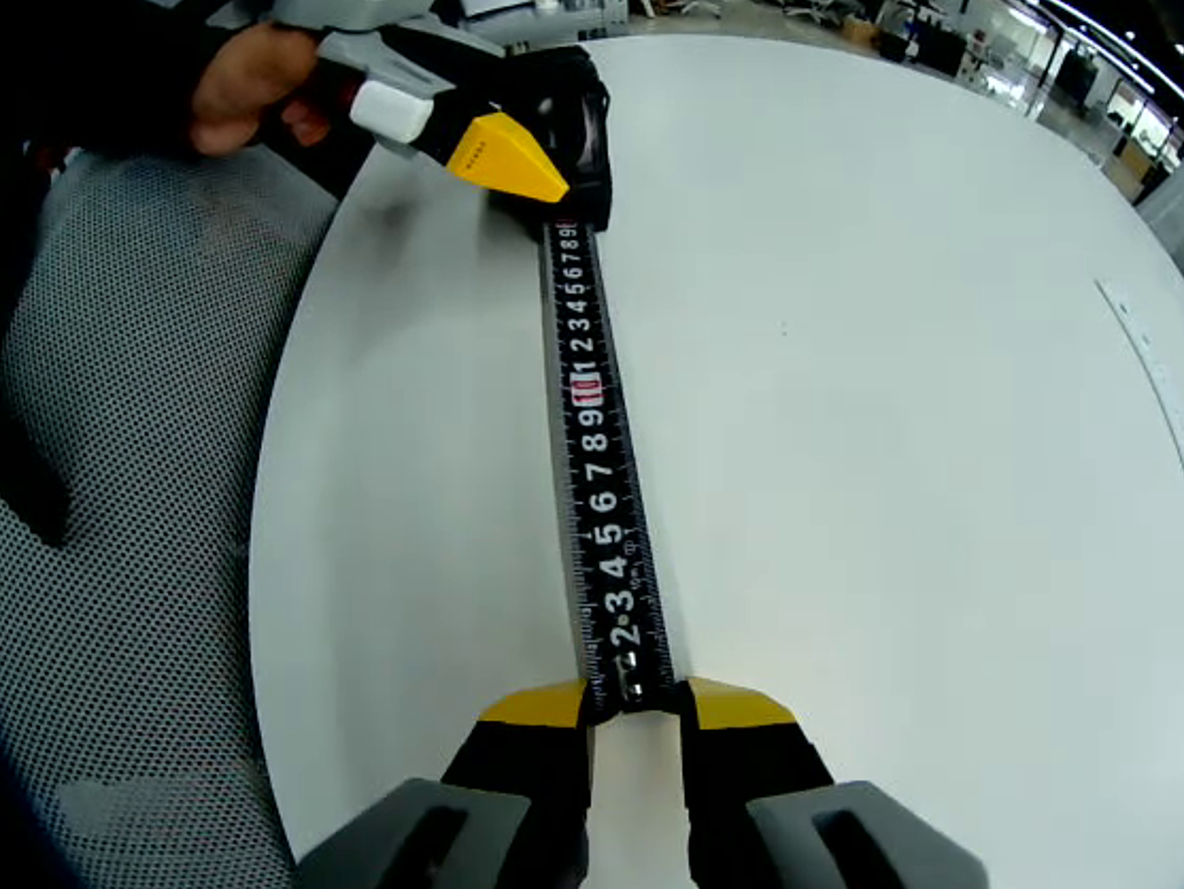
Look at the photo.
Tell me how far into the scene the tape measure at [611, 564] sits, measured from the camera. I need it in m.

0.120

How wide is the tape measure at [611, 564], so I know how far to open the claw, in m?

0.023

